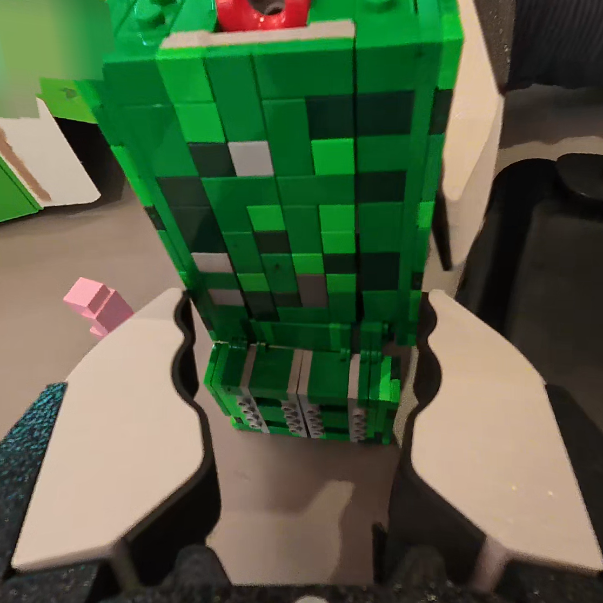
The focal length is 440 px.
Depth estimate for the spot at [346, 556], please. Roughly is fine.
6 inches
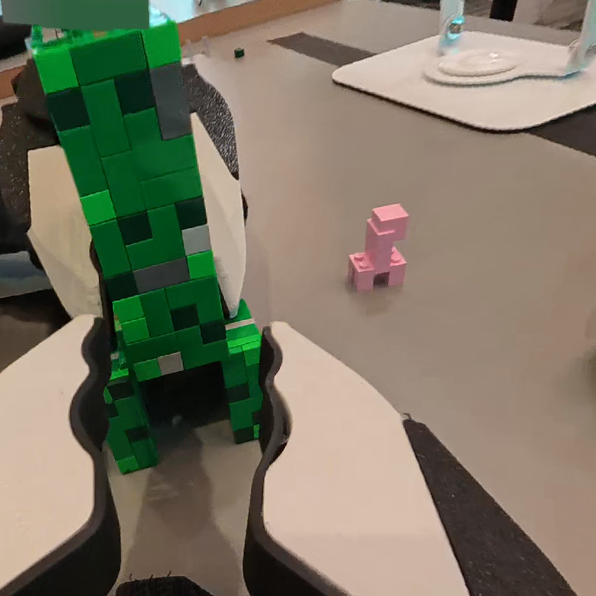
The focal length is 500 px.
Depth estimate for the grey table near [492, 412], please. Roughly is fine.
8 inches
